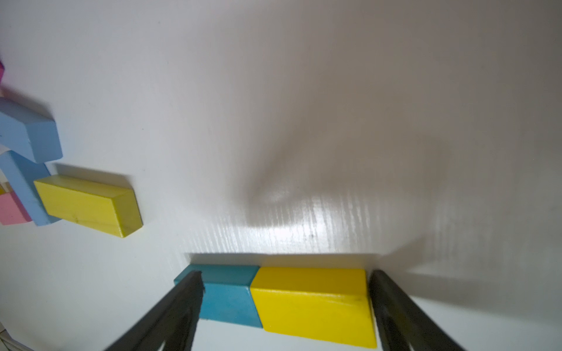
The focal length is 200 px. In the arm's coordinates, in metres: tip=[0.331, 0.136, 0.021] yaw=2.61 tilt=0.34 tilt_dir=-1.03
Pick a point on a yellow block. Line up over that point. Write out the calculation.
Yellow block: at (312, 307)
Spot straight below the gripper: (287, 274)
Offset right in the picture ≈ 0.014 m
Offset up in the picture ≈ -0.009 m
Picture right, in the arm's axes = (cos(yaw), sin(yaw)) = (cos(2.61), sin(2.61)) = (-0.862, 0.507)
Picture up, in the arm's axes = (-sin(yaw), cos(yaw)) = (-0.507, -0.862)
Move = offset right * picture right + offset up * picture up = 0.014 * (-0.862, 0.507) + (-0.009) * (-0.507, -0.862) = (-0.008, 0.015) m
Goal = tip + move = (0.331, 0.136) + (-0.008, 0.015) = (0.323, 0.151) m
Length of the move = sqrt((-0.008)^2 + 0.015^2) = 0.017 m
Lined up before the move (within 0.02 m)? 0.017 < 0.02, so yes
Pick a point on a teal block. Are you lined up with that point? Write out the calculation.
Teal block: at (228, 300)
Spot straight below the gripper: (287, 274)
Offset right in the picture ≈ -0.034 m
Offset up in the picture ≈ -0.023 m
Picture right, in the arm's axes = (cos(yaw), sin(yaw)) = (cos(2.61), sin(2.61)) = (-0.862, 0.507)
Picture up, in the arm's axes = (-sin(yaw), cos(yaw)) = (-0.507, -0.862)
Move = offset right * picture right + offset up * picture up = -0.034 * (-0.862, 0.507) + (-0.023) * (-0.507, -0.862) = (0.041, 0.003) m
Goal = tip + move = (0.331, 0.136) + (0.041, 0.003) = (0.372, 0.139) m
Length of the move = sqrt(0.041^2 + 0.003^2) = 0.041 m
Lined up (within 0.02 m)? 0.041 >= 0.02, so no
